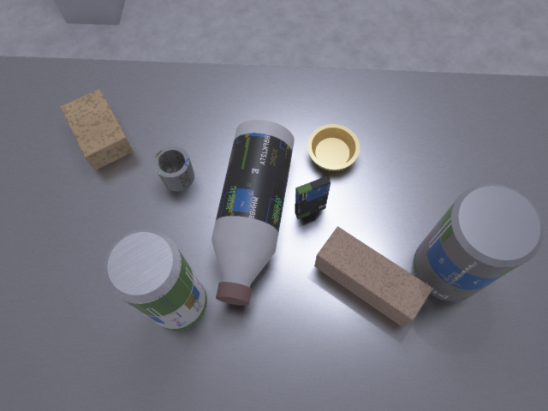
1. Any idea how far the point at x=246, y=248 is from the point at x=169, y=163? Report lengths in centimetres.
14.4
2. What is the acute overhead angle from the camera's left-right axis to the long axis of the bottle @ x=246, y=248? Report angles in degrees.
81
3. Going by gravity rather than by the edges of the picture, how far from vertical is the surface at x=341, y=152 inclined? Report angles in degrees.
90
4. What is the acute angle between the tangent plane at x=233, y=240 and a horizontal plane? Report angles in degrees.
29
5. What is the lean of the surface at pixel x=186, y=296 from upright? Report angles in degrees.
0
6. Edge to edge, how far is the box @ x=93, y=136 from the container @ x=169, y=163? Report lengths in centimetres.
4.2
